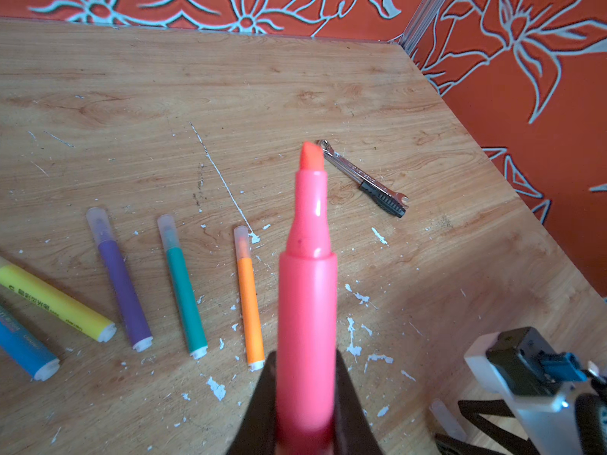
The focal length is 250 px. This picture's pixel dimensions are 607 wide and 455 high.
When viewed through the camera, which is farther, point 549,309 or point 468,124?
point 468,124

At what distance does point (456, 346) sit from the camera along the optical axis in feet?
1.07

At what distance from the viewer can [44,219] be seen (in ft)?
0.77

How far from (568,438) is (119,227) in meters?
0.40

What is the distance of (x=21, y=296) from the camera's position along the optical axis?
0.680 feet

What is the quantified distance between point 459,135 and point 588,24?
243mm

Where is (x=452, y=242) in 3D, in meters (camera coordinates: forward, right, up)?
(0.401, 0.229, -0.021)

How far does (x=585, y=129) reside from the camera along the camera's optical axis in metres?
0.48

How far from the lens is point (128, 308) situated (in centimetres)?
21.8

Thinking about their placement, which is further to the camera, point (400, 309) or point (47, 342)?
point (400, 309)

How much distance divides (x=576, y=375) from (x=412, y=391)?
0.470 ft

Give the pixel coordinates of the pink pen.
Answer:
[307,300]

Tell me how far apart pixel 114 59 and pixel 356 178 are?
0.38 meters

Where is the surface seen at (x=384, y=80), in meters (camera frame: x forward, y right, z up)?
(0.546, 0.175, 0.297)

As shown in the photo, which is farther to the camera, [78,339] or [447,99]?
[447,99]

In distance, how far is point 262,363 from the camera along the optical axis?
0.790ft

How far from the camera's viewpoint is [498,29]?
1.772ft

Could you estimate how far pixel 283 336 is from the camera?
0.213ft
